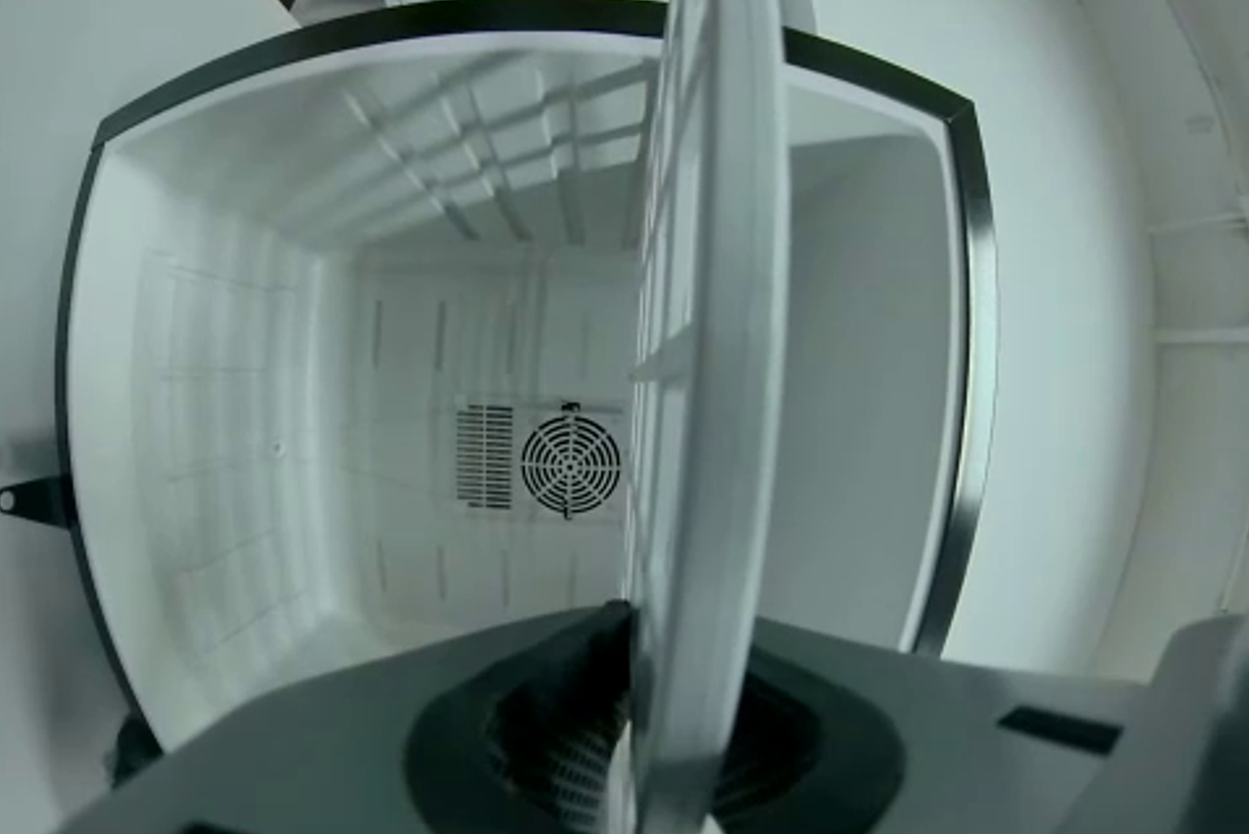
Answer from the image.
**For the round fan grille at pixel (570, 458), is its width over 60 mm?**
yes

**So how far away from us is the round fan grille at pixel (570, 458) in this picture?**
0.323 m

